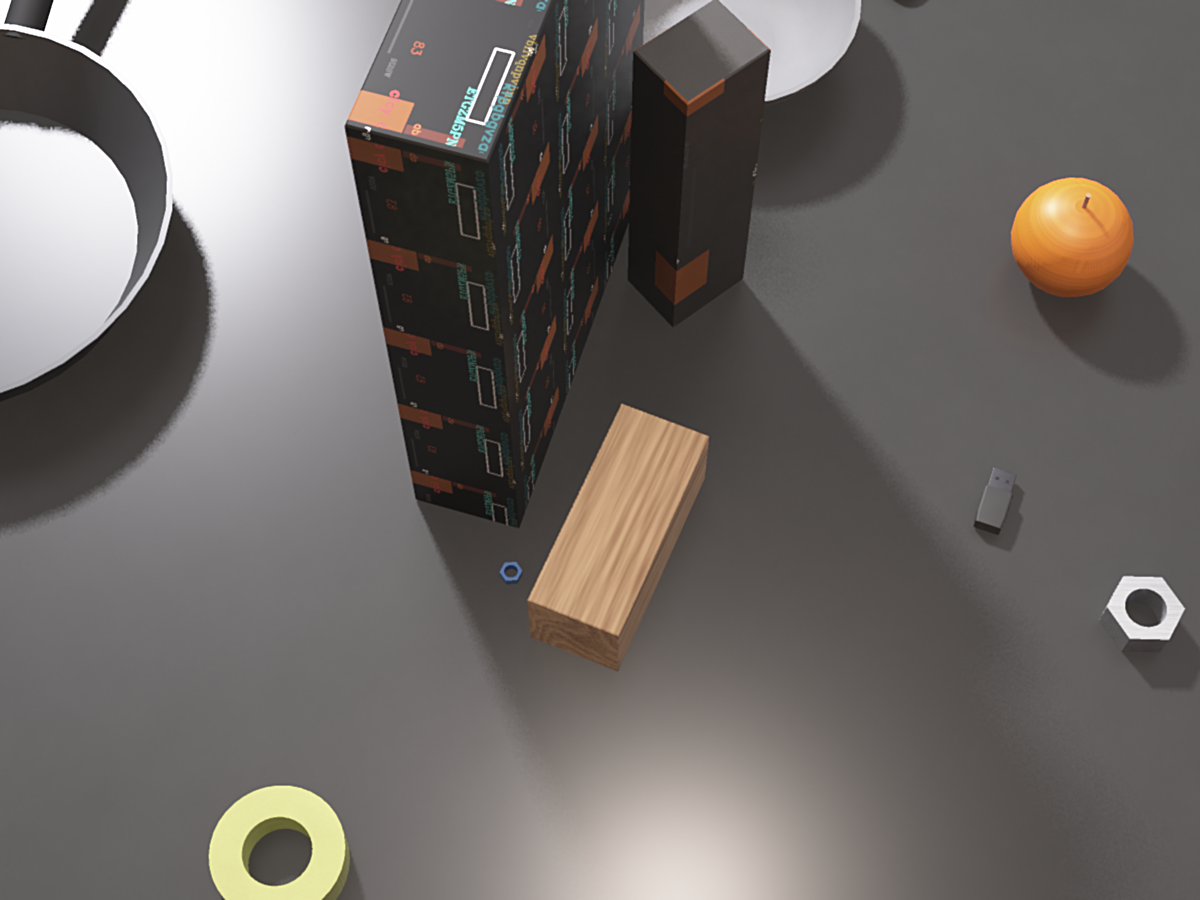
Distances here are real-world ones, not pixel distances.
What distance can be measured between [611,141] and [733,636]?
24.5 centimetres

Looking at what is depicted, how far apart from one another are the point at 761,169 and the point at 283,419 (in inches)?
11.62

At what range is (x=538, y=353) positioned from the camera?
895mm

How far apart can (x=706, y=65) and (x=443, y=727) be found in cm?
33.1

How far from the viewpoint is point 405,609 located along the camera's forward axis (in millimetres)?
953

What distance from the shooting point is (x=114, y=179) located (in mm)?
1064

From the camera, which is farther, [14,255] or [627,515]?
[14,255]

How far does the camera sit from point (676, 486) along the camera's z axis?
932 mm

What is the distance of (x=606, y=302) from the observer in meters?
1.03

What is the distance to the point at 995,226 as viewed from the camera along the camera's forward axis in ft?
3.46

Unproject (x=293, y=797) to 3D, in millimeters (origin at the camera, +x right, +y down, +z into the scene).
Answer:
(-140, 158, 890)

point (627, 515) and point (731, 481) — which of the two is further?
point (731, 481)

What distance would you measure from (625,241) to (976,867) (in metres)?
0.38

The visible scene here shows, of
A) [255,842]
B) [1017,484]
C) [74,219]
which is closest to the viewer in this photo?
[255,842]

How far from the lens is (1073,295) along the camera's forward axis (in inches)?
39.89

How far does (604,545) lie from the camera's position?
0.92 meters

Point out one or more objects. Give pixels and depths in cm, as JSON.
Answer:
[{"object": "nut", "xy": [508, 567], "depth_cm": 96.0}, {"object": "block", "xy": [618, 537], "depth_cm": 91.9}]

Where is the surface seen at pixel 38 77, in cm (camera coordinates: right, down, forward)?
(-30.8, -20.4, 107.1)
